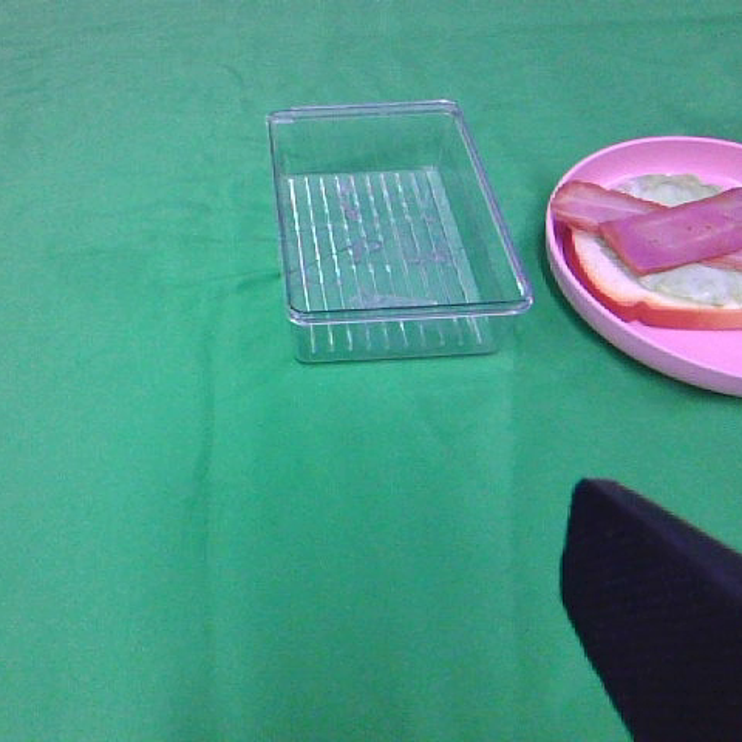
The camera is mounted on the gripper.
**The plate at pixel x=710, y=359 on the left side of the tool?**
no

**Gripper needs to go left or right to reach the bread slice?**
right

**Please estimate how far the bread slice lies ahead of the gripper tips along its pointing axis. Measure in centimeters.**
roughly 33.5 centimeters

